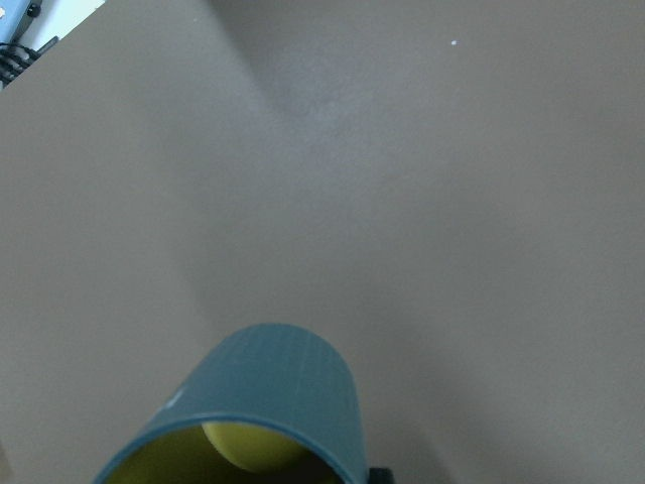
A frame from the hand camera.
- the spot at (317, 118) z distance from camera: 37.3 cm
- sensor-to-spot at (629, 333) distance: 30.2 cm
- the spot at (7, 111) camera depth: 45.3 cm
- est. distance the spot at (317, 118) to the spot at (7, 111): 31.6 cm
- the spot at (401, 128) depth: 35.5 cm
- the spot at (255, 207) range from camera: 37.7 cm
- distance between the spot at (591, 45) and the spot at (181, 46): 32.8 cm
- 3D distance between the spot at (629, 333) and the spot at (401, 128): 20.8 cm
